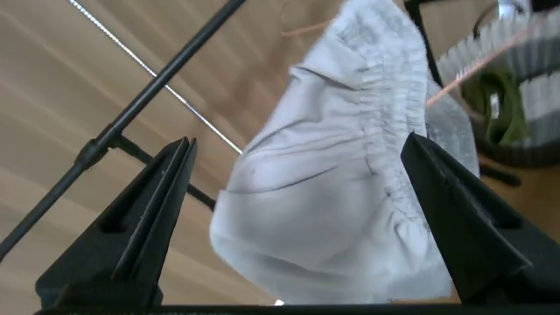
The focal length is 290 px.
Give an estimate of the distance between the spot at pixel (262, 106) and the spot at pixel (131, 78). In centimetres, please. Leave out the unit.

38.3

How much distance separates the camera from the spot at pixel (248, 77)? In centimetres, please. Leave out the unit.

86.1

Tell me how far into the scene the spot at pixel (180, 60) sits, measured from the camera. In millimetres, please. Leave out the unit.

491

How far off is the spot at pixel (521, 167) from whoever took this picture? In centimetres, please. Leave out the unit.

103.4

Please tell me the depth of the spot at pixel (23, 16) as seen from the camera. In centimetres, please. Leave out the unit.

58.8

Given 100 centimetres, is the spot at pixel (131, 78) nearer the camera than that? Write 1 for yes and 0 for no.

1

